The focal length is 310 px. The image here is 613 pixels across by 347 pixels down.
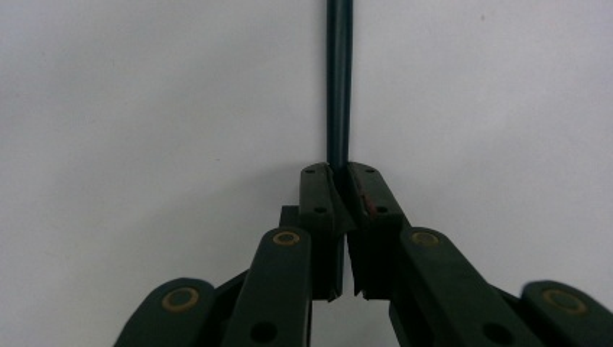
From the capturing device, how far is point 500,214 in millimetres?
110

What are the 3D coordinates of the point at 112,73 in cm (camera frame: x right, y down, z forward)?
(-6.2, -3.2, 10.0)

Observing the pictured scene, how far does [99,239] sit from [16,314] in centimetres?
4.1

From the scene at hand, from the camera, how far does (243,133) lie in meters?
0.10

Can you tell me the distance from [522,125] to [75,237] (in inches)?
6.20

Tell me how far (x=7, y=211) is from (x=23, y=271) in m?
0.02

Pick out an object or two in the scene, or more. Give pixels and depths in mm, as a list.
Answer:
- thin brush [337,80]: 99 mm

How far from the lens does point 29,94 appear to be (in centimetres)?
10.0

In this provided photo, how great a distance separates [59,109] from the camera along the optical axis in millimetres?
101

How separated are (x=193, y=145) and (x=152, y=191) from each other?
0.02 meters

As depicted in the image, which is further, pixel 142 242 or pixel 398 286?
pixel 142 242

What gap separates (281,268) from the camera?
61mm

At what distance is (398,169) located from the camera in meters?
0.11

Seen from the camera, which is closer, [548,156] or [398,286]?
[398,286]

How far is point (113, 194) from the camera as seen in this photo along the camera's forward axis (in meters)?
0.11

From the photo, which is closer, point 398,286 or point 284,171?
point 398,286

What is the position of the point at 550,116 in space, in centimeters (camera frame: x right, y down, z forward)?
(8.2, -2.0, 10.5)

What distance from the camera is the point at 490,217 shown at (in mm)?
110
